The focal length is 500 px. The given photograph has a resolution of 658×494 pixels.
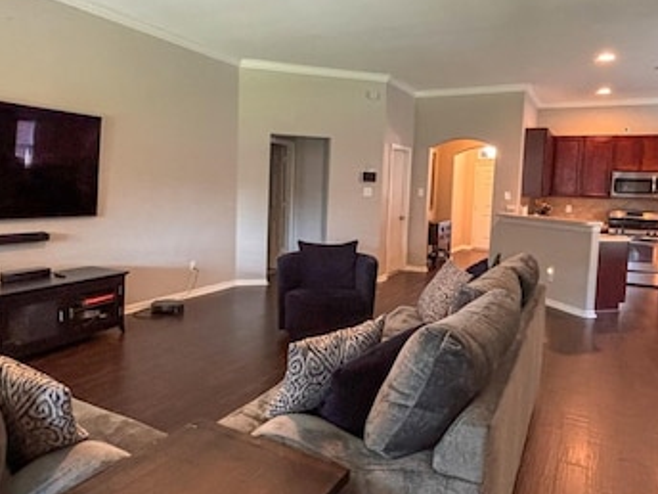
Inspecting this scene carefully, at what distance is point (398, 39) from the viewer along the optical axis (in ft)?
16.4

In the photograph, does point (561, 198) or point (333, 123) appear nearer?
point (333, 123)

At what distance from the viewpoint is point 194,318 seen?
15.9 feet

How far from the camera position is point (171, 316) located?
489 cm

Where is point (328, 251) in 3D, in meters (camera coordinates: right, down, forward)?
(-0.01, 0.03, 4.56)

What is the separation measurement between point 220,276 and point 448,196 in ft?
18.3

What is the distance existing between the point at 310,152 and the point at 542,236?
11.2 feet

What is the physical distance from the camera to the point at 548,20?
4288mm

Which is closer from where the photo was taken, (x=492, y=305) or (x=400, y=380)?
(x=400, y=380)

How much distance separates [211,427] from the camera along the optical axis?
1573mm

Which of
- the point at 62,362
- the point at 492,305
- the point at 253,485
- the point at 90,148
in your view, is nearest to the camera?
the point at 253,485

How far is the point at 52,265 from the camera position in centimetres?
425

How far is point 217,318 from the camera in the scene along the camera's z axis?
16.0ft

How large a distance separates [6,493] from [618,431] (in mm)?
2908

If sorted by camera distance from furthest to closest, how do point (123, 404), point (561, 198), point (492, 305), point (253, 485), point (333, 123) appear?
point (561, 198) > point (333, 123) > point (123, 404) > point (492, 305) > point (253, 485)

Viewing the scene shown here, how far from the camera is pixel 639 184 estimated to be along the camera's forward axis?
24.9 ft

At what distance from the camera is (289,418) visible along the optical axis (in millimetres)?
1759

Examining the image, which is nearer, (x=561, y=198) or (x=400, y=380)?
(x=400, y=380)

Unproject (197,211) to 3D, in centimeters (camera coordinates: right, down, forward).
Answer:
(-149, -41, 567)

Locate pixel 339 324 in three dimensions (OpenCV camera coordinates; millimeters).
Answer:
(80, 620, 4152)

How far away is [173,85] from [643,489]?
497cm

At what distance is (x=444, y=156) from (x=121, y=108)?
6686 millimetres

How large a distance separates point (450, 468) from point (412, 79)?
6263 millimetres
